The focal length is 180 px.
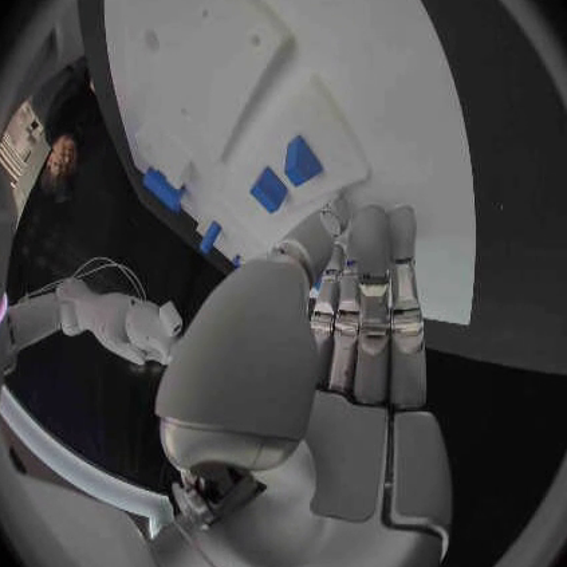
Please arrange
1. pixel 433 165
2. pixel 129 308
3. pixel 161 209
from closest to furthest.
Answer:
pixel 433 165
pixel 129 308
pixel 161 209

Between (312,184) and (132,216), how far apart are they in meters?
1.327

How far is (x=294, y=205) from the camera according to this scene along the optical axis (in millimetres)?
138

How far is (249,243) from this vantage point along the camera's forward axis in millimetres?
252

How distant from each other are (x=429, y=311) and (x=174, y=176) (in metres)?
0.316

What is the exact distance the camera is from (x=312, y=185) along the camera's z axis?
11.2 cm

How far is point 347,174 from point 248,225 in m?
0.158

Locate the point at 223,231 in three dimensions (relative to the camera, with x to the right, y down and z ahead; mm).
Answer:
(-90, -62, 261)

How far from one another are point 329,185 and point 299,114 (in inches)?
1.56

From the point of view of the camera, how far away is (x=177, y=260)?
1084 millimetres

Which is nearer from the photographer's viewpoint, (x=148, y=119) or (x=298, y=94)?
(x=298, y=94)

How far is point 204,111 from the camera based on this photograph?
0.100 metres

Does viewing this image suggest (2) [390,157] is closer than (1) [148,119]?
Yes

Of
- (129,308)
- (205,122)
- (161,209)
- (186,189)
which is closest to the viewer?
(205,122)

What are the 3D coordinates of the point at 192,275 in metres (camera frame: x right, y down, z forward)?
(-0.599, -0.043, 1.122)

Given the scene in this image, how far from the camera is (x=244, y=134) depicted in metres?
0.114

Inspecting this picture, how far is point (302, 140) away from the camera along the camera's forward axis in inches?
3.43

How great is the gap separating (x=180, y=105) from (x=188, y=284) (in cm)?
114.1

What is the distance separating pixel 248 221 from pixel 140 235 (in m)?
1.181

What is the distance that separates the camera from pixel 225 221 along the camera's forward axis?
0.232m

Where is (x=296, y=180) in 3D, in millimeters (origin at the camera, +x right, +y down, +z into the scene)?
(7, -45, 93)

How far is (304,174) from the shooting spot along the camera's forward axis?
3.51 inches

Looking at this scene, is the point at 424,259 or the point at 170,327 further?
the point at 170,327
